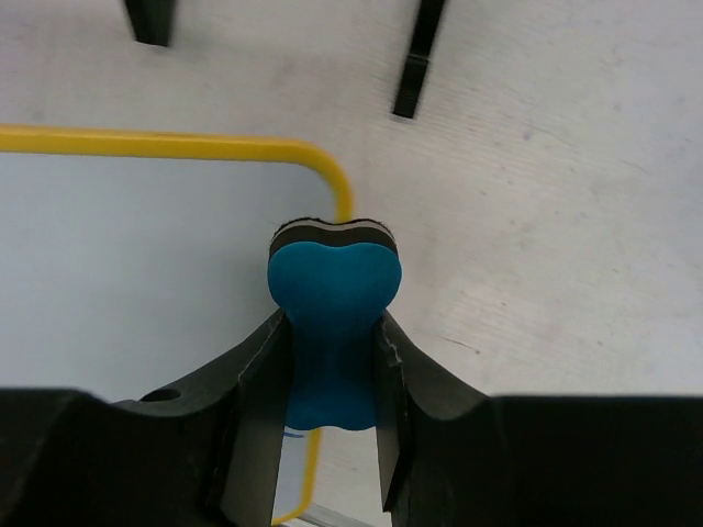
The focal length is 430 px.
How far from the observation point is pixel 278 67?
24.5 cm

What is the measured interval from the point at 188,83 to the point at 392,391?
0.242m

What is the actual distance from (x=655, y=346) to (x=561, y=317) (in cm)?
5.8

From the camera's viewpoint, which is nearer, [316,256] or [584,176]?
[316,256]

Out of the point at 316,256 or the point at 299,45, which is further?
the point at 299,45

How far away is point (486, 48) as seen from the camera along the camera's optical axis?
230 millimetres

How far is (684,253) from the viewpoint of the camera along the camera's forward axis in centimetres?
24.2

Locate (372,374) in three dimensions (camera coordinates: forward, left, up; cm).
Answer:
(12.8, -0.6, -3.1)

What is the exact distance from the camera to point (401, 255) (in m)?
0.262

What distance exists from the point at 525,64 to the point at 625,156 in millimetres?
75

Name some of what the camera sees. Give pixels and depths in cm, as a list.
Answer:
- blue bone-shaped eraser [334,320]: 12.7 cm

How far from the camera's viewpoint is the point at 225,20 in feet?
0.796

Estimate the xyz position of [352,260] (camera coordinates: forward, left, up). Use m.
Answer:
(0.121, 0.000, 0.003)

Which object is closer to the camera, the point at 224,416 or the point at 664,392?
the point at 224,416

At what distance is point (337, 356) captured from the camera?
0.432 feet

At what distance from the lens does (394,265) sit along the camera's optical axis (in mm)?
123

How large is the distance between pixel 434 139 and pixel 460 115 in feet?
0.063

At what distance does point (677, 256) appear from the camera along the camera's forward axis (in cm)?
24.3
